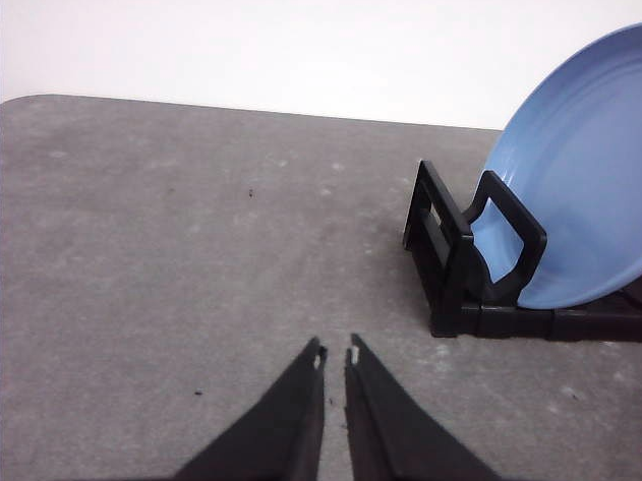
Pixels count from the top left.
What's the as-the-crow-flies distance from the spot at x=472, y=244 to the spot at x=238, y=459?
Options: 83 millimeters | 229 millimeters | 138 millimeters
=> 229 millimeters
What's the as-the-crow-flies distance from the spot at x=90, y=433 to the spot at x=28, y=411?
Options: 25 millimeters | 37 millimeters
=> 37 millimeters
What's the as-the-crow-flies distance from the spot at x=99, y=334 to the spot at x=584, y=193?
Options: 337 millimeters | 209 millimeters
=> 337 millimeters
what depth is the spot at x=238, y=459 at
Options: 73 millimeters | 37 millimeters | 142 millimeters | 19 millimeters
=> 73 millimeters
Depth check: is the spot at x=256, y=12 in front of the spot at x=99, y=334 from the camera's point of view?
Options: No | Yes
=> No
